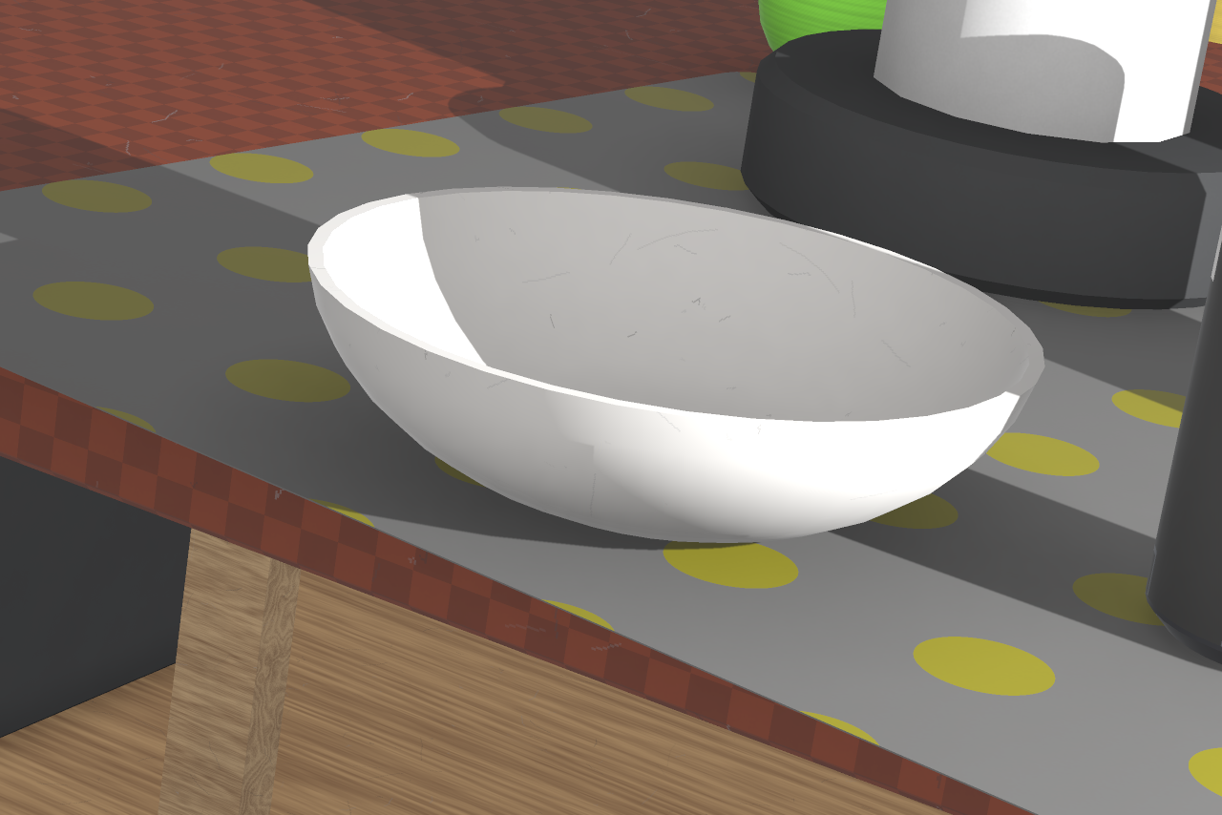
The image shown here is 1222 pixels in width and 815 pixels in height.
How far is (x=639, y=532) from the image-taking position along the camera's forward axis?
65.9cm

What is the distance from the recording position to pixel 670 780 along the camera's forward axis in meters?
2.521

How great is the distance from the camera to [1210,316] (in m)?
0.648

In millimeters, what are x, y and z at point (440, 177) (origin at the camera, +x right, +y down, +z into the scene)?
(-43, -58, 894)

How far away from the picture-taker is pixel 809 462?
63.1 centimetres

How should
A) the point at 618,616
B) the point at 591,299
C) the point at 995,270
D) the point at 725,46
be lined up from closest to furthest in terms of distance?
the point at 618,616 → the point at 591,299 → the point at 995,270 → the point at 725,46

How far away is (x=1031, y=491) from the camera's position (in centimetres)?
73.1

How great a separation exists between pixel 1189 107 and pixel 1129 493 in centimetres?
19.2

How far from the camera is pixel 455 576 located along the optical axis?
69.1 centimetres

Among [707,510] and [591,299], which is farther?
[591,299]

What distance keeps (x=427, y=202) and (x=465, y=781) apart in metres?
1.764

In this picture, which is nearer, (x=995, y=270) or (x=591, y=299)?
(x=591, y=299)

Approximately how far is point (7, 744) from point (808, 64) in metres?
1.599

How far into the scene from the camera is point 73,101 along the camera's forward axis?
2.993 ft

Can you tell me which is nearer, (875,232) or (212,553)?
(875,232)

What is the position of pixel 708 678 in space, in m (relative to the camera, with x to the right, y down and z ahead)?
(0.018, 0.051, 0.665)

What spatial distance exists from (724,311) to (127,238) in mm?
145

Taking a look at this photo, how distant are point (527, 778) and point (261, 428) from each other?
1.808m

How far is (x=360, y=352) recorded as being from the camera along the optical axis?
654 mm

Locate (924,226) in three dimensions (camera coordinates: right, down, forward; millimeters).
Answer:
(76, -44, 864)

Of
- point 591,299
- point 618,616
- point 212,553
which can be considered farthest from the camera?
point 212,553

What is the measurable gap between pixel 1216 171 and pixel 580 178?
161 millimetres

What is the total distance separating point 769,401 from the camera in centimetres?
73.7
